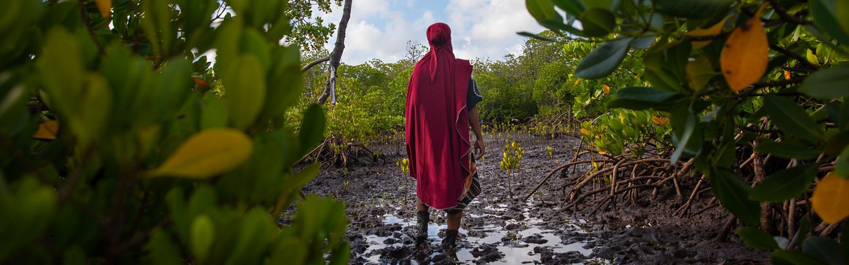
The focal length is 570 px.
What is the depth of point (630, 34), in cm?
132.6
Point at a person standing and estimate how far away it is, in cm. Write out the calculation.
Location: (441, 133)
Edges: (441, 23), (443, 247)
Span in the image = sqrt((443 - 441)**2 + (247 - 23)**2) = 224 px
Actual span ~ 163.0 cm
Distance from the camera = focal length * actual span / span in the image = 570 * 163.0 / 224 = 414.8 cm
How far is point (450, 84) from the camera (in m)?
4.14
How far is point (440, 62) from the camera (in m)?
4.15
